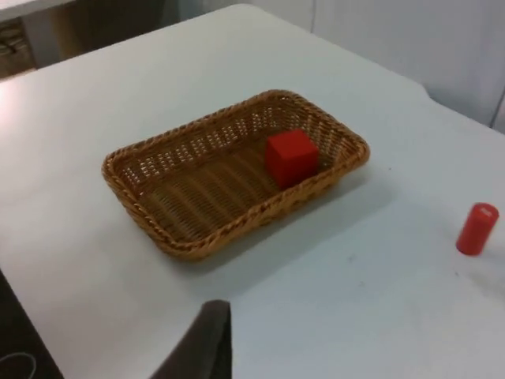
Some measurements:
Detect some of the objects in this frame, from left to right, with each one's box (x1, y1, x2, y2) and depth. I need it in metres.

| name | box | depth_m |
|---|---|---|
| brown wicker basket | [103, 90, 369, 261] | 0.617 |
| red cube | [265, 129, 319, 190] | 0.575 |
| red cylinder | [456, 203, 499, 256] | 0.513 |

